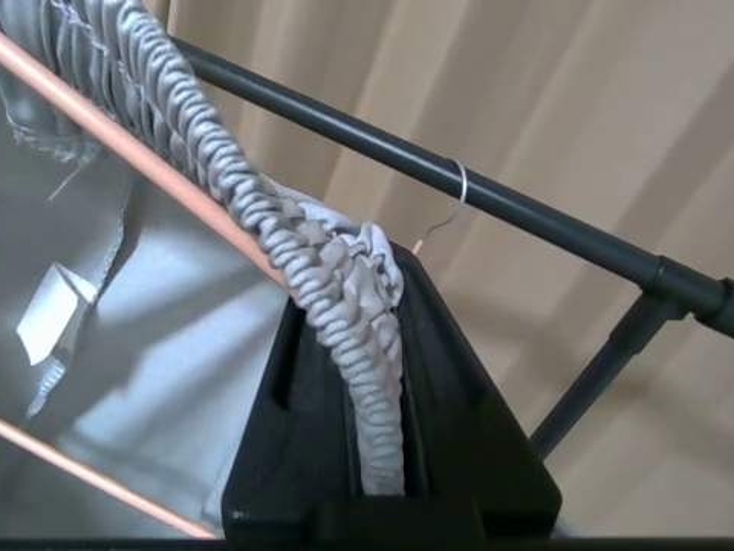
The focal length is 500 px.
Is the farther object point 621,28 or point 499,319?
point 499,319

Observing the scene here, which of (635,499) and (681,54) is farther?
(635,499)

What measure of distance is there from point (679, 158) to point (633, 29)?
130 mm

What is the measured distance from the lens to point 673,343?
0.629 metres

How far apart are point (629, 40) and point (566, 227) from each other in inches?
10.90

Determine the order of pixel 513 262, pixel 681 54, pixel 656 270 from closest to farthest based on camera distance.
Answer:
pixel 656 270 → pixel 681 54 → pixel 513 262

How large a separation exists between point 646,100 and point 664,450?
1.523ft

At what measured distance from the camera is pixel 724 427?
25.85 inches

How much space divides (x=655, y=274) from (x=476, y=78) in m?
0.323

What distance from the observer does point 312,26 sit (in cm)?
57.1

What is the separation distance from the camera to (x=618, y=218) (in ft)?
1.859

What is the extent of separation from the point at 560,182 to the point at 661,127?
11.1 centimetres

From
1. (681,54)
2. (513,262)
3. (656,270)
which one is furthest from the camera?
(513,262)

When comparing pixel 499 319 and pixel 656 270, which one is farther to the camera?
pixel 499 319

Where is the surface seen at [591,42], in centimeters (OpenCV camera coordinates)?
(20.8, -21.7, 47.8)

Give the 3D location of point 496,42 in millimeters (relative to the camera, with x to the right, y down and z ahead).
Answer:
(129, -233, 507)

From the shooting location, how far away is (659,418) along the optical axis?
0.676 metres

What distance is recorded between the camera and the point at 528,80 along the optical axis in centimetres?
51.9

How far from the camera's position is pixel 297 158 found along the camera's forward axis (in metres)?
0.671

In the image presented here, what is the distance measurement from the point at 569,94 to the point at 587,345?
0.320 m

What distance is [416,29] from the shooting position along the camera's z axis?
0.520 metres

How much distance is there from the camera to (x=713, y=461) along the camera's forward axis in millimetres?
671

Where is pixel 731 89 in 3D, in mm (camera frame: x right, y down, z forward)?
(316, -161, 456)
